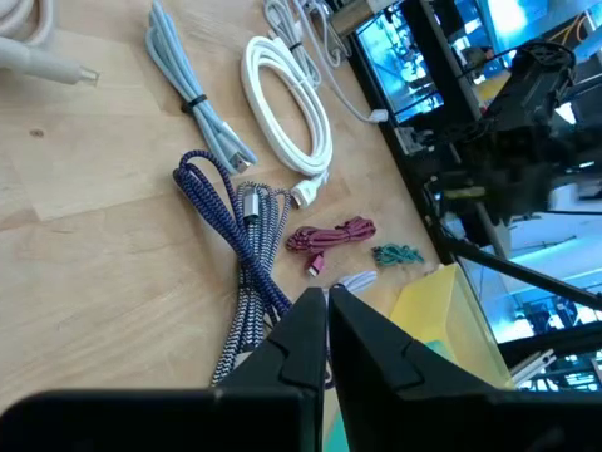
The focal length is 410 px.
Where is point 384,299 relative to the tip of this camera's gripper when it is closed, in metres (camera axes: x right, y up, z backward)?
(0.081, -0.056, -0.317)

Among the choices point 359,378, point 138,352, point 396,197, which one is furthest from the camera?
point 396,197

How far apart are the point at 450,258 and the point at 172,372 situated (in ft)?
2.09

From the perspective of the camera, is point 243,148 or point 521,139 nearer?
point 243,148

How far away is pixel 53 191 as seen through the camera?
0.541ft

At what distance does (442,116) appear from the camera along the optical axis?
0.76 meters

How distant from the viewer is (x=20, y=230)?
5.83 inches

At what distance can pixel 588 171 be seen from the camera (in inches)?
18.90

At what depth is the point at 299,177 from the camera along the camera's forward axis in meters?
0.36

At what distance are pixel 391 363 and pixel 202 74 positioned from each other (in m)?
0.28

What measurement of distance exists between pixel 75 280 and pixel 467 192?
1.659 ft

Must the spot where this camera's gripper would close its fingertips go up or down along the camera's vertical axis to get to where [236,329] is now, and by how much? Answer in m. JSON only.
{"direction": "down", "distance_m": 0.035}

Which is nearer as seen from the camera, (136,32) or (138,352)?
(138,352)

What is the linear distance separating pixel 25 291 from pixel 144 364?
5.6 centimetres

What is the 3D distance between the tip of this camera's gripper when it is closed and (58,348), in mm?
104

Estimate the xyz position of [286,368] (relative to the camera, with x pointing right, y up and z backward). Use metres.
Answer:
(-0.002, -0.023, -0.064)

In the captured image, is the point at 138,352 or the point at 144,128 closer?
the point at 138,352

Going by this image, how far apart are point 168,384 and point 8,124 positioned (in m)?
0.13

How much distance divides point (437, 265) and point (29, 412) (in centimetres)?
70.6

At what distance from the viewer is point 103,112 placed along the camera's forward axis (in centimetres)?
20.4

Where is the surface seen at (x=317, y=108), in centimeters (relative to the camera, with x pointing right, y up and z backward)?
(1.7, 12.3, -42.7)

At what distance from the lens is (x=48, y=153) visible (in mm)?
169

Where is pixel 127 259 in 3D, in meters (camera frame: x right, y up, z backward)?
(-0.080, -0.015, -0.184)

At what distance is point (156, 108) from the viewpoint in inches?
9.40

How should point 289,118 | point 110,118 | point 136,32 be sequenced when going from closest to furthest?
point 110,118 → point 136,32 → point 289,118

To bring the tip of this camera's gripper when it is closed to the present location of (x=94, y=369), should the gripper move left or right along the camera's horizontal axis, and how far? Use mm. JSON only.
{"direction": "left", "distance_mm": 86}

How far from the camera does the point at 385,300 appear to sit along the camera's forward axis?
429 mm
